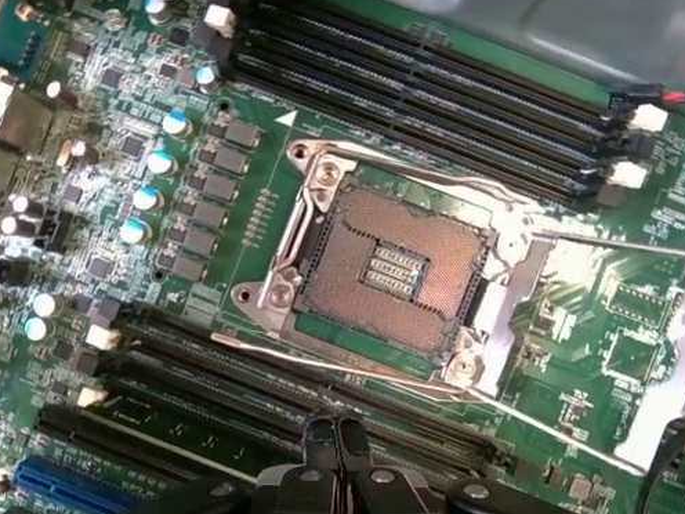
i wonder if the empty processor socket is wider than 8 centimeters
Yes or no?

No

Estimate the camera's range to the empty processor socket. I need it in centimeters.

19.6 centimeters

